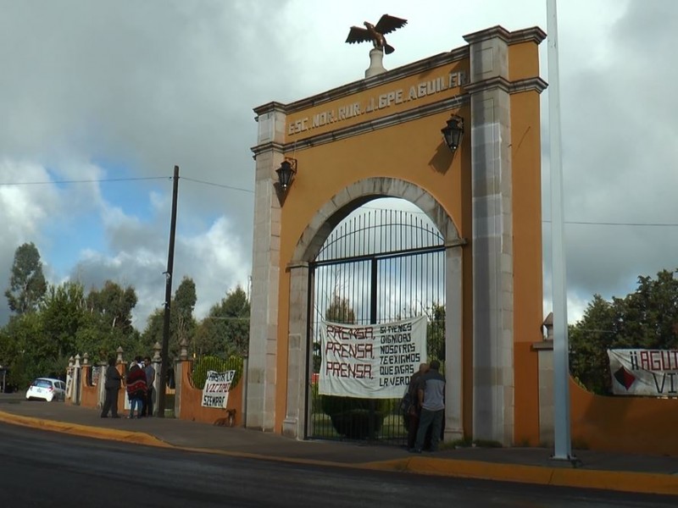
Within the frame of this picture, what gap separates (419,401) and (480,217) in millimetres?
3286

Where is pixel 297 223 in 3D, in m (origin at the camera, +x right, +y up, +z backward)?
(-0.91, 0.67, -17.58)

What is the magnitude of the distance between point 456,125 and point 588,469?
6574 mm

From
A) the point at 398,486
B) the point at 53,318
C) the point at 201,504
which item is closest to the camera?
the point at 201,504

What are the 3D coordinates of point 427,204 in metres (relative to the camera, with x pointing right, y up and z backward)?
(1.63, 0.91, -14.95)

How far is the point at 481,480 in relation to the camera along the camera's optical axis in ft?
33.6

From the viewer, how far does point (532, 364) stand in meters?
13.1

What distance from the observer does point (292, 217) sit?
17703 mm

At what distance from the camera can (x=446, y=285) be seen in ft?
47.0

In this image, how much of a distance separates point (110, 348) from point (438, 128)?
43.9m

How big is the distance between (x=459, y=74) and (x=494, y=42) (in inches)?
38.8

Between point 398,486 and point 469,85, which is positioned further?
point 469,85

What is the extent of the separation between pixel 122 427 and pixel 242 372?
9.93 ft

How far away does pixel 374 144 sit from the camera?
1619 centimetres

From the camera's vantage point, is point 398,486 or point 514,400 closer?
point 398,486

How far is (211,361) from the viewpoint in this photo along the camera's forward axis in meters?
21.3

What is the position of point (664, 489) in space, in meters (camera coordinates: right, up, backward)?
(3.70, -2.68, -9.20)

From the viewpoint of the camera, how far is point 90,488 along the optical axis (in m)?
7.90

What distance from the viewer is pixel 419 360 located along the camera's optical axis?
14758mm

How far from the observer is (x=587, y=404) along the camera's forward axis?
12.6m

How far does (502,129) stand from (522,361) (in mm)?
3928

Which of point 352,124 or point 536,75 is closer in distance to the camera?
point 536,75

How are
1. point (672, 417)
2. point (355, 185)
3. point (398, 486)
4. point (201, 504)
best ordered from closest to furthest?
point (201, 504) < point (398, 486) < point (672, 417) < point (355, 185)
